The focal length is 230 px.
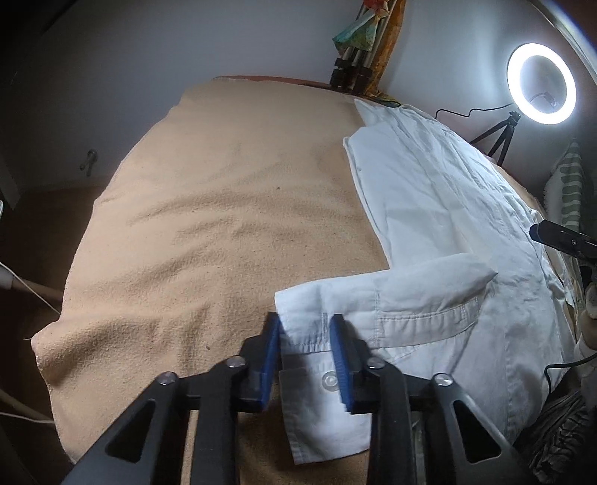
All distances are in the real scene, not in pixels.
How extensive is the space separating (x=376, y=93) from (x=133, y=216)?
52.2cm

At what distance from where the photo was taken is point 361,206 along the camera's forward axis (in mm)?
185

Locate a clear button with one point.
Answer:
(330,380)

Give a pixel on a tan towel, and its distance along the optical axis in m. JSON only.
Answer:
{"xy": [224, 224], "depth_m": 0.149}

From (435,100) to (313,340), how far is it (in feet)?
2.096

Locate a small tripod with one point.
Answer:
[500,140]

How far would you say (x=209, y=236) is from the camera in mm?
142

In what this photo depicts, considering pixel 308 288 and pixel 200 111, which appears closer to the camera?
pixel 308 288

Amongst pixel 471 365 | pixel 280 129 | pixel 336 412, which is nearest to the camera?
pixel 336 412

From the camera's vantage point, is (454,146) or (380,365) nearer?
(380,365)

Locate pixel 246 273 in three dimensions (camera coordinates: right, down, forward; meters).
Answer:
(-0.032, 0.010, 0.134)

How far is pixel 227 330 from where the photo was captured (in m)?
0.115

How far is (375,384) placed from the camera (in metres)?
0.068

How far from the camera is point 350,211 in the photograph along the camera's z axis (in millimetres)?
179

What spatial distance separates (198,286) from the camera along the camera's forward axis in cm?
12.4

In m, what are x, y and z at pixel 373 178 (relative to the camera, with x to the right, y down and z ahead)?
(0.066, -0.071, 0.190)

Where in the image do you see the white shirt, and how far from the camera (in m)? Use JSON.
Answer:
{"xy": [447, 224], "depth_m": 0.194}

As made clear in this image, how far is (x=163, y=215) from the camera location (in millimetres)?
143

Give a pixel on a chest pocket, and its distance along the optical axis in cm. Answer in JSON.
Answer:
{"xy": [429, 317], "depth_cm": 11.9}

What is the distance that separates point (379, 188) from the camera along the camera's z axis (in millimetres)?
187

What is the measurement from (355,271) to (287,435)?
110mm

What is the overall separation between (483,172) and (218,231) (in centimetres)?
48.4
